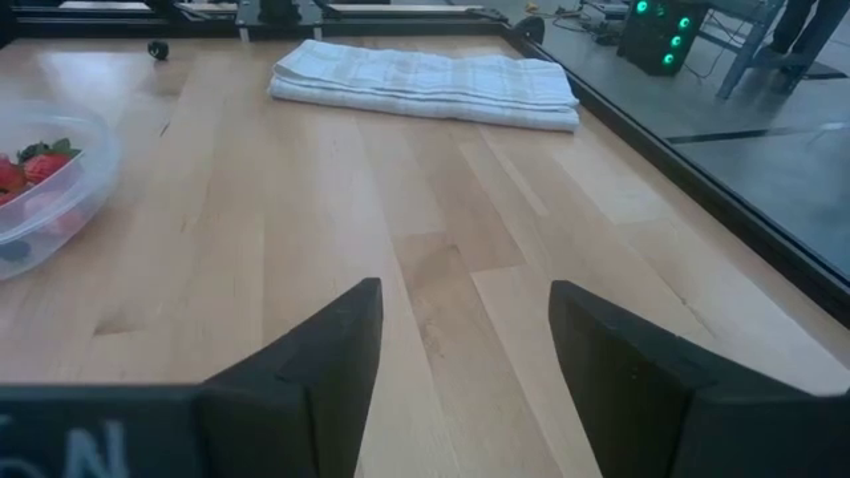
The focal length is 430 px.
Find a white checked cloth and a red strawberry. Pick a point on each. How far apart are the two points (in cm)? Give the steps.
White checked cloth: at (497, 90), depth ~ 50.5 cm
Red strawberry: at (40, 166), depth ~ 29.7 cm
Gap across the image ~ 37.6 cm
Depth gap = 50.5 - 29.7 = 20.8 cm
Total distance = sqrt(gap across the image**2 + depth gap**2) = sqrt(37.6**2 + 20.8**2) = 43.0 cm
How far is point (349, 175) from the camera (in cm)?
38.6
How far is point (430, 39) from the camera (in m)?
0.695
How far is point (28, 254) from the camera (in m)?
0.259
